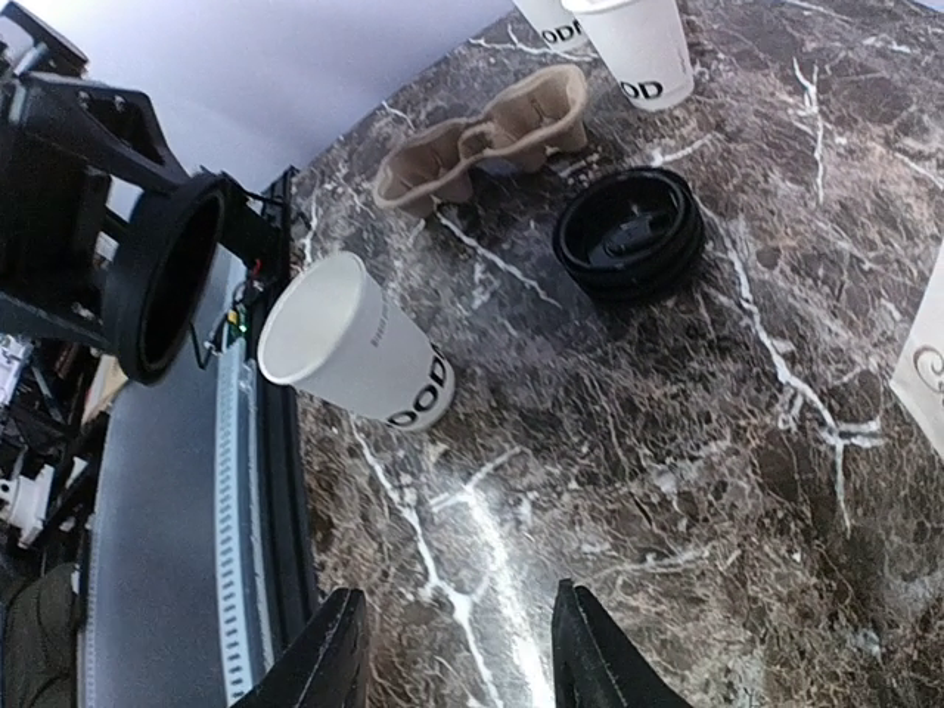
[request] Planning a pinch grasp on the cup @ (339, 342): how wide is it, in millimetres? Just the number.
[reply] 71
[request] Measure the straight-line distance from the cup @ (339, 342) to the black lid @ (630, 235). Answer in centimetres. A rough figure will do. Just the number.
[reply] 18
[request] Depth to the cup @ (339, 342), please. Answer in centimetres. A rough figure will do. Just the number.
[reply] 26
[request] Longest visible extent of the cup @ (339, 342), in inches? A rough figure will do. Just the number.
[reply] 5
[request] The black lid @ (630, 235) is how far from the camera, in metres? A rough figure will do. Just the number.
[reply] 0.28
